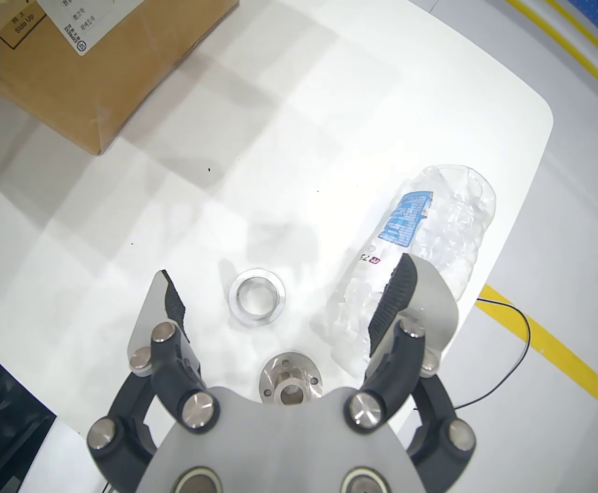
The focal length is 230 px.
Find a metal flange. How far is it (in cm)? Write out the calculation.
Pixel: (290, 378)
Opposite edges: (259, 378), (321, 378)
Span in the image = 321 - 259 = 62 px
Real span: about 5.2 cm
Distance = focal length * real span / span in the image = 230 * 5.2 / 62 = 19.3 cm
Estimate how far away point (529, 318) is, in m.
0.810
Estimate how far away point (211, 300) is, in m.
0.202
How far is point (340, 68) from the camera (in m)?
0.231
